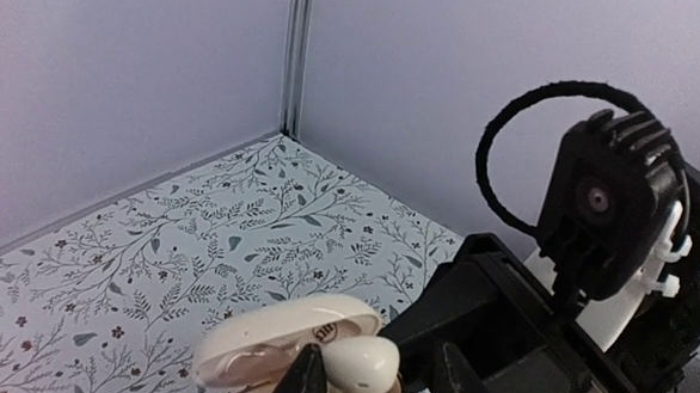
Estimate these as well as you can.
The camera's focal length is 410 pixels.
Question: If the goal is to move the gripper toward the charging case located at (251, 350), is the correct sideways direction left or right?
Answer: left

Question: When the earbud is moved to the charging case located at (251, 350), does it go right or left in the photo?
Answer: left

